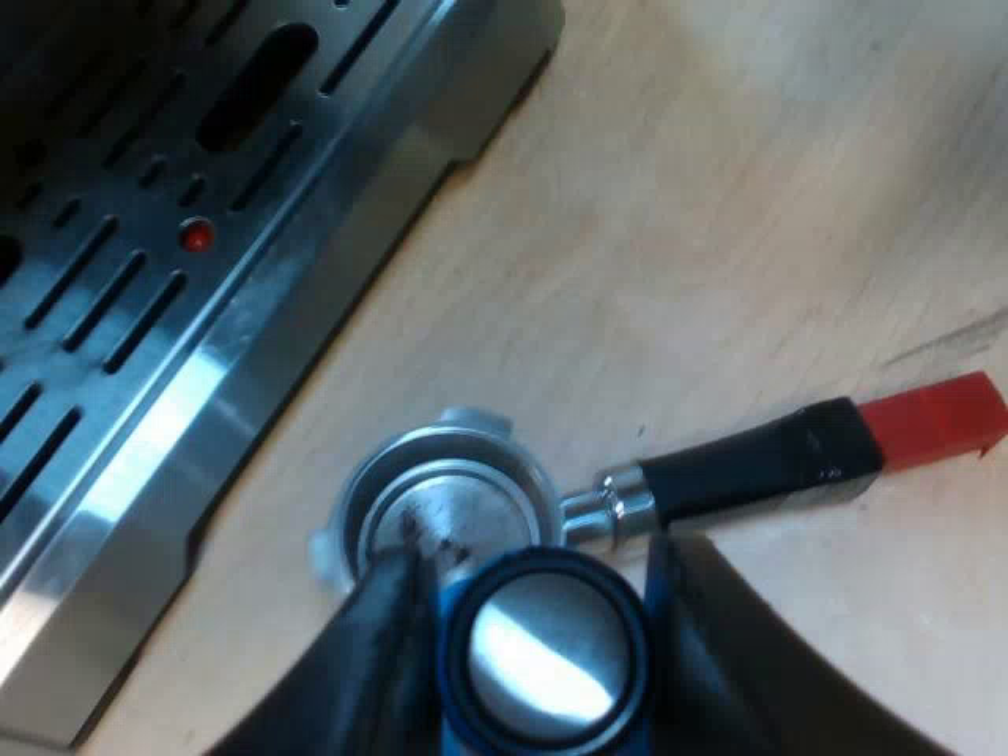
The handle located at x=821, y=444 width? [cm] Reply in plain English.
From the image, the width of the handle located at x=821, y=444 is estimated at 2.1 cm.

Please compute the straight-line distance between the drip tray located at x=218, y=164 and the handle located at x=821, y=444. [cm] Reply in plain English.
A straight line from the drip tray located at x=218, y=164 to the handle located at x=821, y=444 would be 20.3 cm long.

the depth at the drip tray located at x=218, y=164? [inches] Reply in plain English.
Seen from the camera, the drip tray located at x=218, y=164 lies at a depth of 11.9 in.

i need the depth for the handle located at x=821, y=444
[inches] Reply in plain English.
In this image, the depth of the handle located at x=821, y=444 is roughly 11.1 in.

